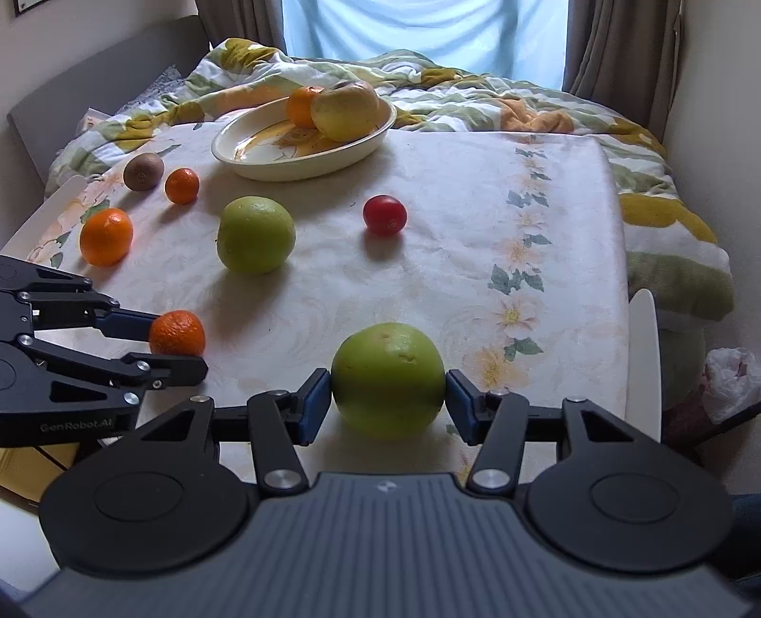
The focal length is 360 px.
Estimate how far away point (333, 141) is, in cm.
35.2
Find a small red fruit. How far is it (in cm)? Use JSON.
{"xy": [384, 213], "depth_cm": 24.2}
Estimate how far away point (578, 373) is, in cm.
16.9
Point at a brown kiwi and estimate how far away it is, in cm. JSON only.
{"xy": [143, 172], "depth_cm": 31.7}
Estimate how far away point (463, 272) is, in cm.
22.8
